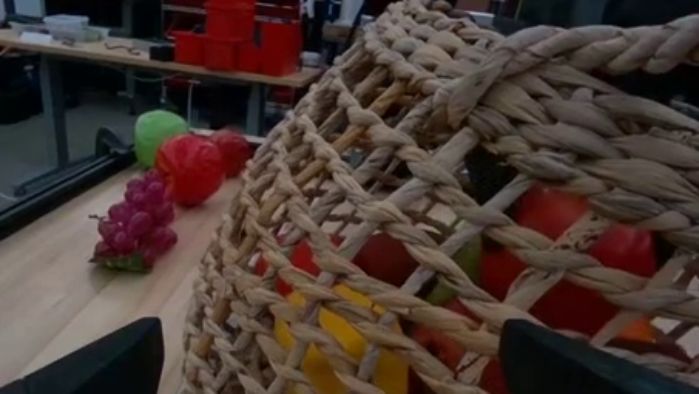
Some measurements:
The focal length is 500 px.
How far forward along the approach axis does the looped handle near <698, 39> sit relative to the gripper's fingertips?
A. 18 mm
B. 37 mm
C. 8 mm
B
In the wrist view, how should the gripper be shifted to sit in line with the looped handle near <698, 39>?
A. 90 mm right, 64 mm down
B. 90 mm left, 64 mm down
C. 90 mm left, 64 mm up
D. 90 mm right, 64 mm up
D
How far ahead of the fingertips is the tan wicker basket near <437, 91>, measured along the gripper's pointing direction?
A. 141 mm
B. 69 mm
B
how to center the jaws on the tan wicker basket near <437, 91>? left or right, up or down, how much
A. 34 mm right, 51 mm up
B. 34 mm left, 51 mm down
C. 34 mm right, 51 mm down
D. 34 mm left, 51 mm up
A
